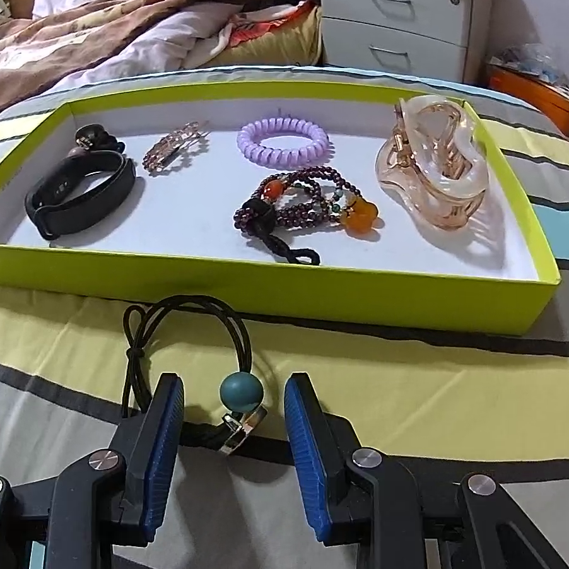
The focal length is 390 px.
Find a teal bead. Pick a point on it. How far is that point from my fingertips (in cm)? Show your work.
Where the fingertips would meet: at (233, 396), depth ≈ 12.9 cm
Teal bead: at (241, 393), depth ≈ 11.5 cm
Forward = object depth − fingertip depth = 11.5 − 12.9 = -1.4 cm
Right of the fingertips ≈ 0.2 cm
Down from the fingertips ≈ -0.5 cm
Distance = √(forward² + right² + down²) = √((-1.4)² + 0.2² + (-0.5)²) = 1.5 cm
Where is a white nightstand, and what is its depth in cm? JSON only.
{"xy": [389, 17], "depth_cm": 69.7}
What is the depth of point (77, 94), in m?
0.348
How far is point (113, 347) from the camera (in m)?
0.147
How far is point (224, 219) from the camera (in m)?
0.183
